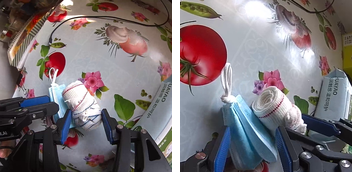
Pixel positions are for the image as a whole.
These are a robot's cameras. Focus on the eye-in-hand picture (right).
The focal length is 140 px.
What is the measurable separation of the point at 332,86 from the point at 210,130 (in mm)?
224

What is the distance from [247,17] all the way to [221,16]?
0.125 feet

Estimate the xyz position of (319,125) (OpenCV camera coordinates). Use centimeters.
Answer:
(7.3, 5.0, 16.4)

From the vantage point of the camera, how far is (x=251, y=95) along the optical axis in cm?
16.5

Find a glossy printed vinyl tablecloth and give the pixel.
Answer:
(231,40)

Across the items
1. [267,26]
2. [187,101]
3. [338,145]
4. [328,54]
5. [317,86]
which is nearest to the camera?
[187,101]

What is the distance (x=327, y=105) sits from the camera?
9.09 inches

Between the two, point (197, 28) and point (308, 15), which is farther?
point (308, 15)

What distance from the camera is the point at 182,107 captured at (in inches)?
4.47

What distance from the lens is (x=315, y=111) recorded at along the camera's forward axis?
247 millimetres

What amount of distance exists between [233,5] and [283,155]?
0.179 metres

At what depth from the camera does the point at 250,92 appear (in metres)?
0.164

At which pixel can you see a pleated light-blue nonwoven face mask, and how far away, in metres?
(246,137), 0.122 metres

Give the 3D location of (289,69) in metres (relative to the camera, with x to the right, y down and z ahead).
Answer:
(0.038, -0.026, 0.210)

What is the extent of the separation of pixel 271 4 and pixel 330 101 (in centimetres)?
20.0

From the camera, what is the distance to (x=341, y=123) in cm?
16.1

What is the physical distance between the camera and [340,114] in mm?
209

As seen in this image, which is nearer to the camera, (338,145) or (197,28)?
(197,28)

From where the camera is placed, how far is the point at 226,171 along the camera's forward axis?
135mm
